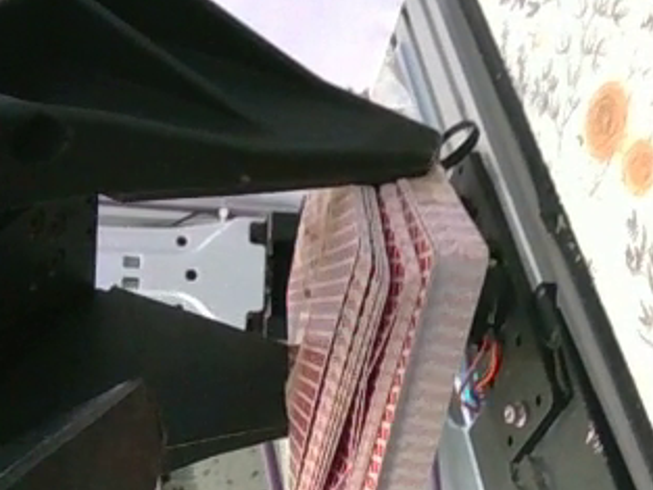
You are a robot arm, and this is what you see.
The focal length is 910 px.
Checking point (205,340) against point (324,136), the one with less depth is point (324,136).
From the lens, point (518,376) is about 0.501 metres away.
The distance of point (518,376) from point (539,353) is about 0.029 metres.
The estimated depth of point (176,42) from the camera is 0.195 metres.
Relative to the camera, point (539,353) sits at a depth of 0.478 metres.
The photo places point (537,374) at a depth of 0.479 metres.
In this image, the depth of point (201,80) is roughly 0.177 metres.
The straight-line distance between point (537,374) and point (176,42) is 0.338 metres.
